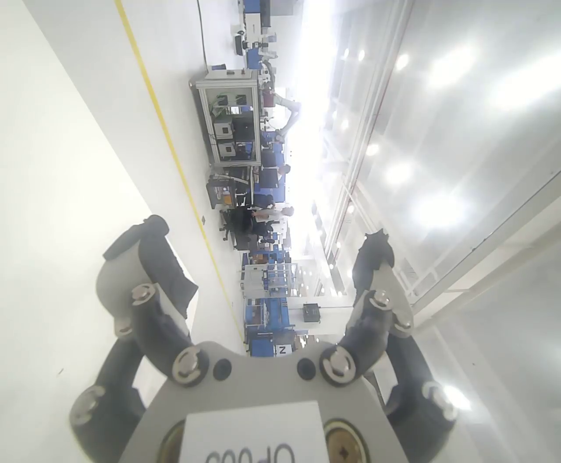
1. Measure the straight-line distance from pixel column 331, row 186 to pixel column 186, row 189.
A) 11.80 metres
B) 5.73 metres
B
2. What's the straight distance from pixel column 473, row 377 over to pixel column 294, row 320?
A) 1.98 metres
B) 4.14 metres
C) 8.65 metres
B
3. So how far is pixel column 347, row 164 from pixel column 314, row 257?
A) 5.73 metres
B) 3.50 metres
B
4. distance from camera to pixel column 473, row 377?
A) 3.75 metres
B) 2.64 metres
A
